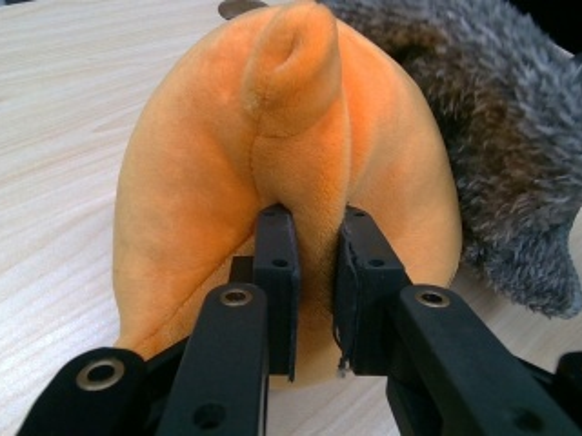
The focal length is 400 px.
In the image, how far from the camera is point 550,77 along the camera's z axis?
0.382 ft

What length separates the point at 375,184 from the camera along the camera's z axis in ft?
0.373

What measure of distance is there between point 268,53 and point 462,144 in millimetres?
86

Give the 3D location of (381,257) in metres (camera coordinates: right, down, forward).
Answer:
(0.018, 0.008, 0.082)

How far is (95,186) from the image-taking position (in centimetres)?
21.4

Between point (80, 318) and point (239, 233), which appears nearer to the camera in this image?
point (239, 233)

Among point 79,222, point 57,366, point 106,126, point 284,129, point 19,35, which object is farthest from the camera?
point 19,35

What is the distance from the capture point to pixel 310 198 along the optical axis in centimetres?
9.6

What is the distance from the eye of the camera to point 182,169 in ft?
0.337

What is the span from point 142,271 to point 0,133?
180 mm

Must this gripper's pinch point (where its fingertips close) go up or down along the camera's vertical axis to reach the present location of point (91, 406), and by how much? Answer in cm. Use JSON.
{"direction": "down", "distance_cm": 1.7}

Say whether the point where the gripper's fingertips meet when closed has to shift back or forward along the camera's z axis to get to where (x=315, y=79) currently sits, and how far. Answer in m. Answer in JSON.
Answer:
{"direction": "back", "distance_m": 0.028}

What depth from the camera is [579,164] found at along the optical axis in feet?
0.387

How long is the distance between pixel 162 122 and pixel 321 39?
0.046 meters

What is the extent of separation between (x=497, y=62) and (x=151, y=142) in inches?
4.18

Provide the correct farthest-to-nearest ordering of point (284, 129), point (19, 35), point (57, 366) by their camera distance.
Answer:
1. point (19, 35)
2. point (57, 366)
3. point (284, 129)

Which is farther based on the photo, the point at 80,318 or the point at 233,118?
the point at 80,318

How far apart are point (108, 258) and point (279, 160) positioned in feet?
0.436

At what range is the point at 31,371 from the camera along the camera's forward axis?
6.14 inches

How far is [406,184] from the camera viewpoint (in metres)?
0.120

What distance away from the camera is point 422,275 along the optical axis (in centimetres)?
13.6

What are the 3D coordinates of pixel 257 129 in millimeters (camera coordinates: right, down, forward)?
(-8, -21, 94)

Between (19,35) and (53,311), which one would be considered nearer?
(53,311)

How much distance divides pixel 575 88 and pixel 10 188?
0.820 ft

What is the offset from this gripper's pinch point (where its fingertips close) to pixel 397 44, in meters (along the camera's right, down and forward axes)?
(0.033, -0.070, 0.029)

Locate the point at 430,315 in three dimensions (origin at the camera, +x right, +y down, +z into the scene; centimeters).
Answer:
(2.3, 1.6, 6.8)

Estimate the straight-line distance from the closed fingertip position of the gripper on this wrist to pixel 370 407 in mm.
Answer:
95
